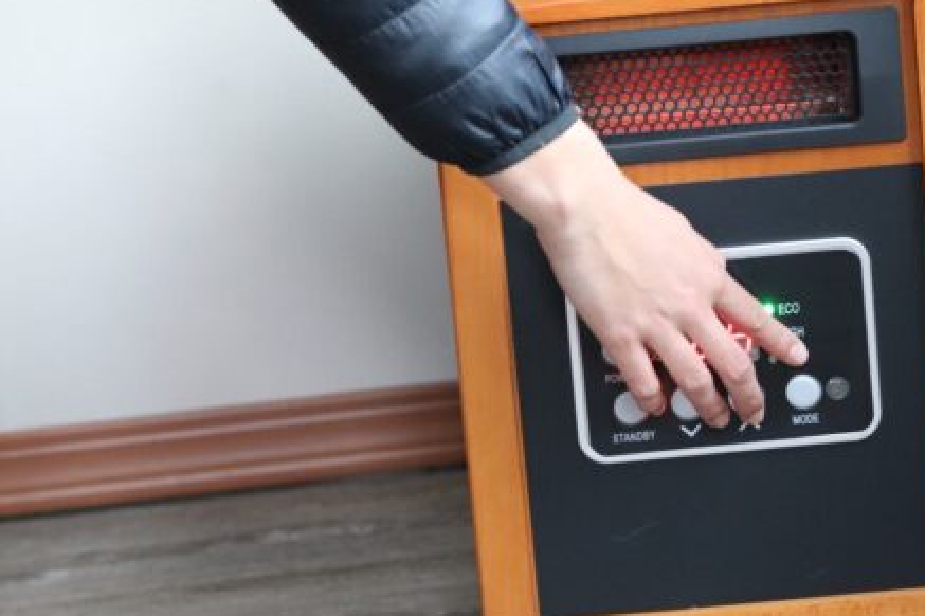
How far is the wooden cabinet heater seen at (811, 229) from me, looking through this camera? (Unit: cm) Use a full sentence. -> The camera sees the wooden cabinet heater seen at (811, 229) at a depth of 194.5cm.
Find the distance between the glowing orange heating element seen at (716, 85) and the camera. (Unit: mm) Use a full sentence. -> In camera coordinates, the glowing orange heating element seen at (716, 85) has a depth of 1938mm.
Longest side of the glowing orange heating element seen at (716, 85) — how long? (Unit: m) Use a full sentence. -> Along its longest axis, the glowing orange heating element seen at (716, 85) measures 0.179m.
